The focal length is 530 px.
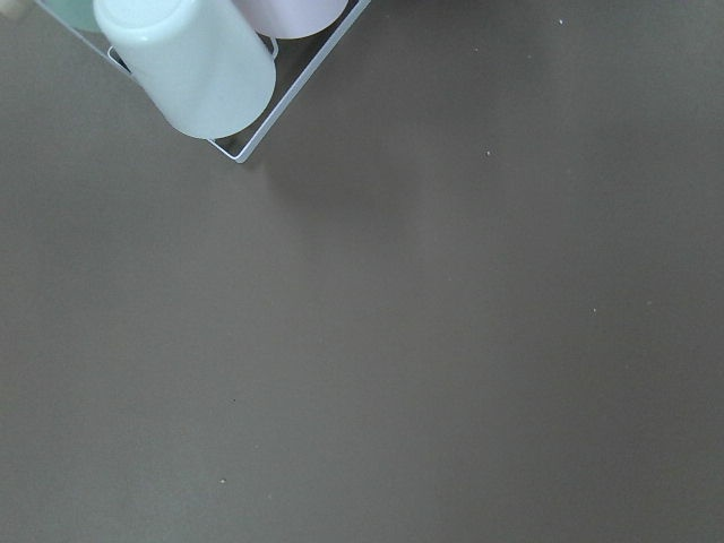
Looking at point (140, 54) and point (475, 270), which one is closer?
point (140, 54)

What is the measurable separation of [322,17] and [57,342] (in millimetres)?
307

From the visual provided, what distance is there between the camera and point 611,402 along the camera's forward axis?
0.38 m

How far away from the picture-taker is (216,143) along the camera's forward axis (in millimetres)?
392

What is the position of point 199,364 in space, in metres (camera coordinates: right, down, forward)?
(-0.122, 0.068, 0.396)

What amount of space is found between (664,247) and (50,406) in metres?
0.47

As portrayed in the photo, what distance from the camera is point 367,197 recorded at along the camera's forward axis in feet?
1.28

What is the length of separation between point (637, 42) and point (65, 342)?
48.0cm

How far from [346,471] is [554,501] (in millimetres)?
152

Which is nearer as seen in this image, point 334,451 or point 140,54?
point 140,54

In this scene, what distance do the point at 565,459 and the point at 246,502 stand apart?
0.776ft

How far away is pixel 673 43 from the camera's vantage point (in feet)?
1.24

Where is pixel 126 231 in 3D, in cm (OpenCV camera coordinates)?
(-18.0, -3.3, 40.0)

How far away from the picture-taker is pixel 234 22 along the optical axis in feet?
0.88

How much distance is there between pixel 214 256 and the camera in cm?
39.6

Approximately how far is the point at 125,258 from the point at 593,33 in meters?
0.38

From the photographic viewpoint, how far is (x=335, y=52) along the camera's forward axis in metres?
0.39

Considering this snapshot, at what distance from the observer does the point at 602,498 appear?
37.8cm

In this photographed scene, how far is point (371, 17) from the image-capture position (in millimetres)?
390

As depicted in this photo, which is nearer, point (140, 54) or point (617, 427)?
point (140, 54)

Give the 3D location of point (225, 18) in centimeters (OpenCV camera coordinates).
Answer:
(-6.8, -12.7, 26.2)
